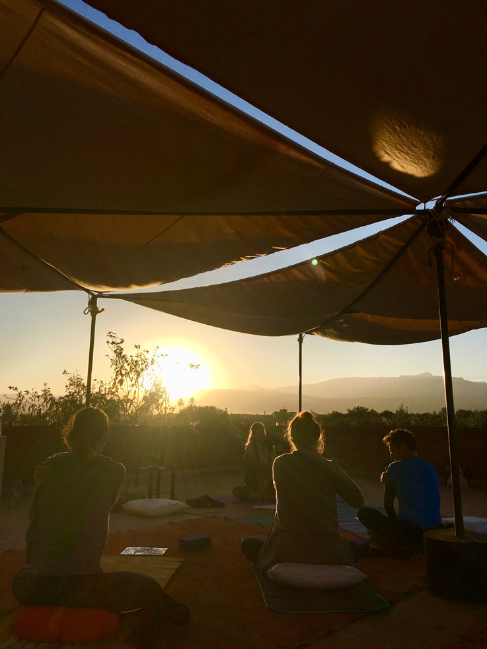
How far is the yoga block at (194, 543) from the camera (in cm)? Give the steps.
Endpoints: (178, 545), (211, 540)
True size ≈ 28.3 cm
Apparent size = √((211 - 178)² + (545 - 540)²) = 33 px
Focal length ≈ 460 px
Depth = focal length · true size / apparent size = 460 · 28.3 / 33 = 394.5 cm
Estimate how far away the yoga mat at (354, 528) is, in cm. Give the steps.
Endpoints: (339, 522), (369, 536)
True size ≈ 36.7 cm
Apparent size = √((369 - 339)² + (536 - 522)²) = 33 px
Depth = focal length · true size / apparent size = 460 · 36.7 / 33 = 511.6 cm
